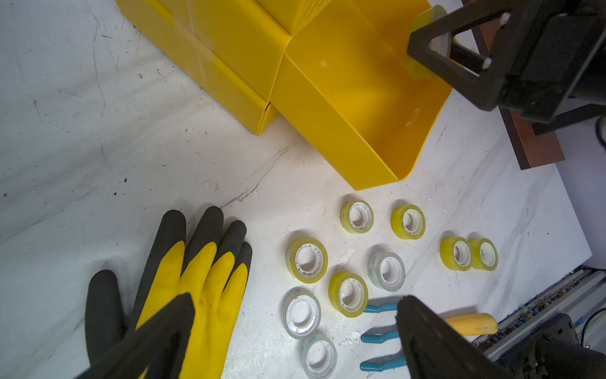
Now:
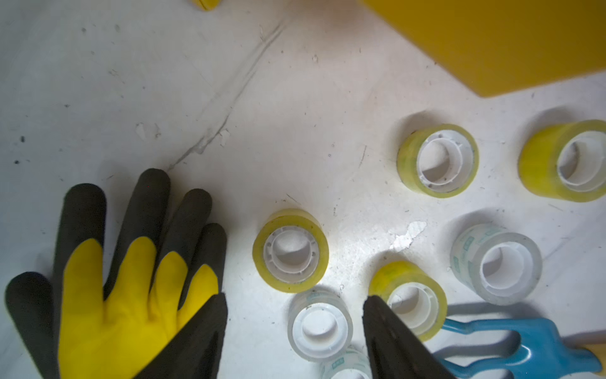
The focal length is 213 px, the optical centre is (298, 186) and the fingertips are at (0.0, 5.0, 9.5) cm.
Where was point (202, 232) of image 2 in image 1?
[243, 244]
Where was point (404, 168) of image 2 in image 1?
[343, 219]
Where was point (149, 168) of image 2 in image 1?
[212, 206]
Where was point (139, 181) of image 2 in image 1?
[205, 212]
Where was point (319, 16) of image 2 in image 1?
[305, 146]
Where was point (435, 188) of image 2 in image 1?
[357, 229]
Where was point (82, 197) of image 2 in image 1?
[175, 217]
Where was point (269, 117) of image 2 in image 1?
[279, 187]
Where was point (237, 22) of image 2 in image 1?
[268, 142]
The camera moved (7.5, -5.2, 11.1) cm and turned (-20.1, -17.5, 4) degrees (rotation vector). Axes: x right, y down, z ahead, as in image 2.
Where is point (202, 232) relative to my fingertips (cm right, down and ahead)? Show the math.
In image 1: (243, 244)
Lens distortion: small
With the camera's turn undone = (243, 244) rotated by (20.1, 17.5, -4) degrees = (312, 168)
Parallax in x = 312 − 202 = 110 px
Pixels from centre = 312 − 298 = 14 px
Depth = (focal length × move right − pixels from centre × move ahead) / parallax = (213 × 7.5 − 14 × 11.1) / 110 = (1597.5 − 155.4) / 110 = 1442.1 / 110 = 13.1 cm
Right of the camera ≈ -5.9 cm
Down from the camera ≈ 2.6 cm
From the fingertips = (right, down, depth) − fingertips = (-5.9, 2.6, 13.1) − (0.0, 5.0, 9.5) = (-5.9, -2.4, 3.6) cm
Would the fingertips close on that exact spot? no
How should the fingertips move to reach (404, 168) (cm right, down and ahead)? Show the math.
In image 1: (343, 219)
Lens distortion: small, but non-square pixels can throw off triangulation
Estimated depth ≈ 13.8 cm
Right of the camera = (x − centre x) × depth / focal length = (404 − 298) × 13.8 / 213 = 6.9 cm
Down from the camera = (y − centre y) × depth / focal length = (168 − 186) × 13.8 / 213 = -1.2 cm
From the fingertips = (right, down, depth) − fingertips = (6.9, -1.2, 13.8) − (0.0, 5.0, 9.5) = (6.9, -6.2, 4.3) cm
Would the fingertips close on that exact spot? no
